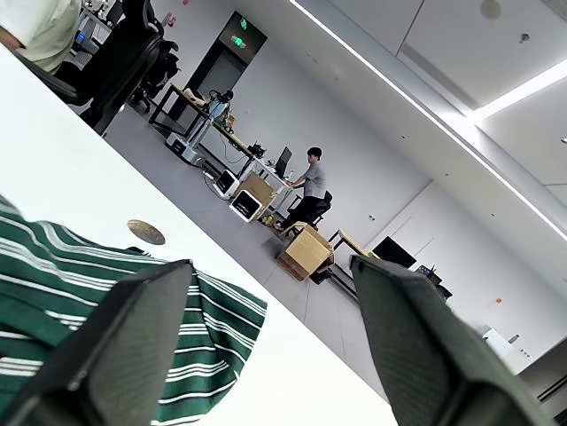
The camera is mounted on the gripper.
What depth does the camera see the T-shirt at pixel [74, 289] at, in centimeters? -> 21.0 centimeters
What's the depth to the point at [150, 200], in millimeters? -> 426 millimeters
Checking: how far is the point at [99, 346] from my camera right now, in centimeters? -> 5.2 centimeters
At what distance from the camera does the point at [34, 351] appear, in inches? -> 6.3 inches
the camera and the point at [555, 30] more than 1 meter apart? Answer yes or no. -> yes
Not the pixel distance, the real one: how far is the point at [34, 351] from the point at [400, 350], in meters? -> 0.207 meters
